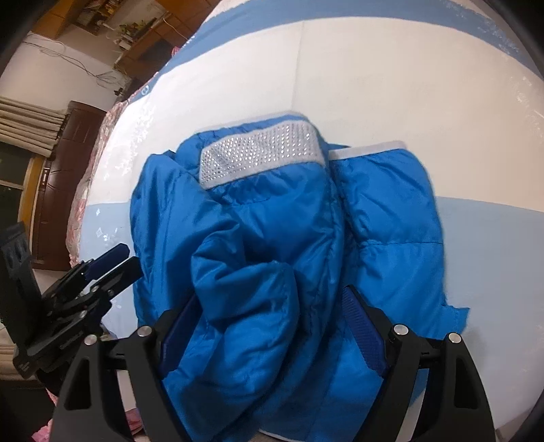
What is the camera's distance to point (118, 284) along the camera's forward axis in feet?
0.370

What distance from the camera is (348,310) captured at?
101 mm

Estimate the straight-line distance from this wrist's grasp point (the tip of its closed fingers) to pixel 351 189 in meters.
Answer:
0.083

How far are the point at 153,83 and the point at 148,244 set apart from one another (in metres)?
0.561

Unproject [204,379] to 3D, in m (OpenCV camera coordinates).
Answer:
(-0.036, 0.078, 0.085)

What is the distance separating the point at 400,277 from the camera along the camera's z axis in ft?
0.348

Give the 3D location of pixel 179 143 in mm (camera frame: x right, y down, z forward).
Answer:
(-146, -139, 284)

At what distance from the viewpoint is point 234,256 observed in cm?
10.2

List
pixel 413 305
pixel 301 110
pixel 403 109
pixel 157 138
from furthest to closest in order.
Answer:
pixel 157 138 → pixel 301 110 → pixel 403 109 → pixel 413 305

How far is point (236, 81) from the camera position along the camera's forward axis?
0.252 m

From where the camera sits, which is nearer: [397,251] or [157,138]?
[397,251]

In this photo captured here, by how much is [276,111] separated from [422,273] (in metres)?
0.221

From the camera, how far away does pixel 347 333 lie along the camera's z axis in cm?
12.0

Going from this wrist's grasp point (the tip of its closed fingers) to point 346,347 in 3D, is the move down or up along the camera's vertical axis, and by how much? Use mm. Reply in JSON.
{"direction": "down", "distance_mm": 41}

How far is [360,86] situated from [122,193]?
18.67 inches

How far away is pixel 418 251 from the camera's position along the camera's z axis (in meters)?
0.106

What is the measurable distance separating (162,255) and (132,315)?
31.6cm

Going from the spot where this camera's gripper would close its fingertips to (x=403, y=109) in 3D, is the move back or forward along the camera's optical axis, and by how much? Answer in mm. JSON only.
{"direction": "forward", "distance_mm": 28}

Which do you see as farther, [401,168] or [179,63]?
[179,63]

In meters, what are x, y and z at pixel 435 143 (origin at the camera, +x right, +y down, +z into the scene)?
(0.157, -0.085, 0.142)

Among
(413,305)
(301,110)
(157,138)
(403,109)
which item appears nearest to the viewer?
(413,305)

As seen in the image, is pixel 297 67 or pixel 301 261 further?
pixel 297 67

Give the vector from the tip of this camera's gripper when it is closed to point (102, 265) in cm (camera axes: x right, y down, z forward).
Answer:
(-16.6, -0.3, 2.1)

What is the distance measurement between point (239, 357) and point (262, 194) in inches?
3.43

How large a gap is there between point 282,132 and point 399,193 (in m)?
0.086

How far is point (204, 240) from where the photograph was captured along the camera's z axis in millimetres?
99

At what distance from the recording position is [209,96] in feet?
0.892
